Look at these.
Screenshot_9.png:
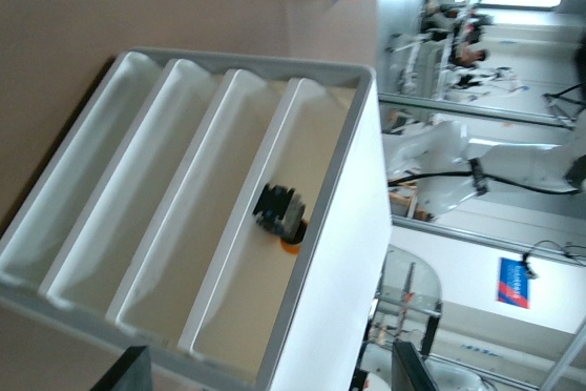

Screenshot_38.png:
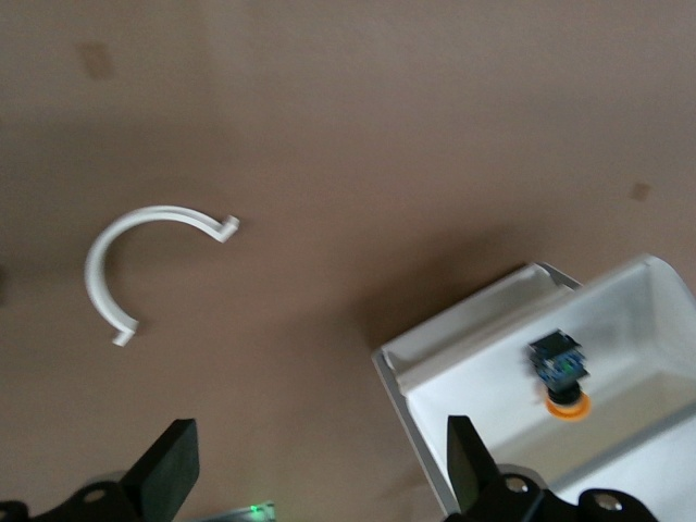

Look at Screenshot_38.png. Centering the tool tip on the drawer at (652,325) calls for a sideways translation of 12.0 in right.
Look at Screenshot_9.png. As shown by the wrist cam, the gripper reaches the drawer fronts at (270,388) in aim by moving down.
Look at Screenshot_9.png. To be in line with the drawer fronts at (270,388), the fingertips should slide 0.3 in left.
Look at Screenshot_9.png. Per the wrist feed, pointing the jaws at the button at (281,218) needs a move up.
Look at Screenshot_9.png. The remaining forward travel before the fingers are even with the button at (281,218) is 7.1 in.
